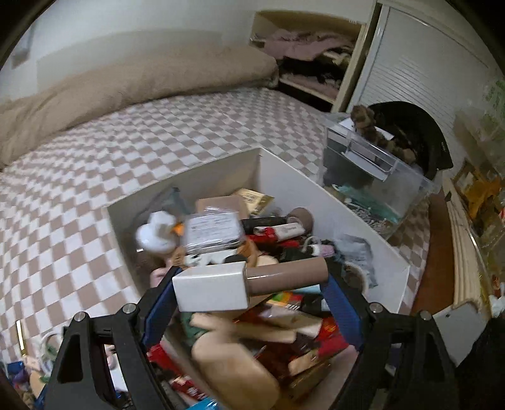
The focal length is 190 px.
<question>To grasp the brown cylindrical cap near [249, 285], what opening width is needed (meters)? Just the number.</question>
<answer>0.015</answer>
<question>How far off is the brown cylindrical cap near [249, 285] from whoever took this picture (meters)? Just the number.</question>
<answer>0.097</answer>
